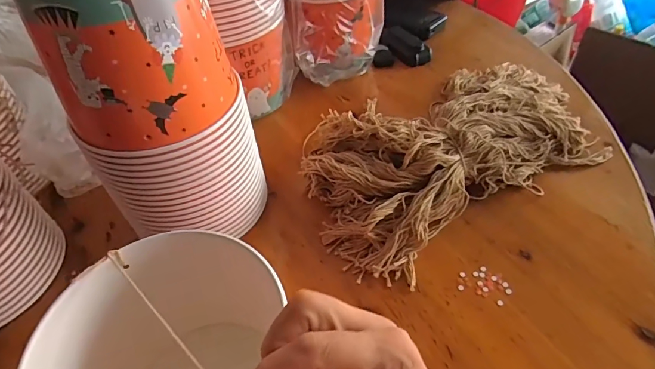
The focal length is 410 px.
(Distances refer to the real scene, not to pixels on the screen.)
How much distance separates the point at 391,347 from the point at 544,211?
14.10 inches

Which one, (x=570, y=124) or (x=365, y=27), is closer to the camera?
(x=570, y=124)

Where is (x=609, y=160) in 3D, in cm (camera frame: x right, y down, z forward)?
(35.7, -3.0, 51.7)

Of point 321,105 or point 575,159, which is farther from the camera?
point 321,105

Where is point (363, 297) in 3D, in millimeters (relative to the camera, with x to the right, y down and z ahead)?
(36, 113, 410)

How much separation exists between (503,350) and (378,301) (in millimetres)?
119

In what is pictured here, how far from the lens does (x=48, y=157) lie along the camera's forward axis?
1.643 feet

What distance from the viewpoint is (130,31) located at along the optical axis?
0.29 metres

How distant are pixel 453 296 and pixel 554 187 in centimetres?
19.9

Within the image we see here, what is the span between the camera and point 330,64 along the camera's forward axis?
0.65 metres

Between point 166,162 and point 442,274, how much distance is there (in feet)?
0.96

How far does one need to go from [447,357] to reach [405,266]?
0.310 ft

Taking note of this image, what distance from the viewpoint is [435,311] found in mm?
394

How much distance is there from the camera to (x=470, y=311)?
0.39 m

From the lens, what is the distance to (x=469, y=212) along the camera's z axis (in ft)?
1.54

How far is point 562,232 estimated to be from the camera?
446 mm

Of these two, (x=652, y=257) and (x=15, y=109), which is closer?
(x=652, y=257)

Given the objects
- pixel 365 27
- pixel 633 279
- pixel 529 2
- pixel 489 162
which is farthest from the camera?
pixel 529 2

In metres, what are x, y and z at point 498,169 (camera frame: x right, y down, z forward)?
(0.200, -0.017, 0.477)

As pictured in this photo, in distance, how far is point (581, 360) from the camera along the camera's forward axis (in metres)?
0.35

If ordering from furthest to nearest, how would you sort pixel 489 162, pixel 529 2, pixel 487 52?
pixel 529 2 > pixel 487 52 > pixel 489 162

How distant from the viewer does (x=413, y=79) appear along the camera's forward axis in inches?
26.29

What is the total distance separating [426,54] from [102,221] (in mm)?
550
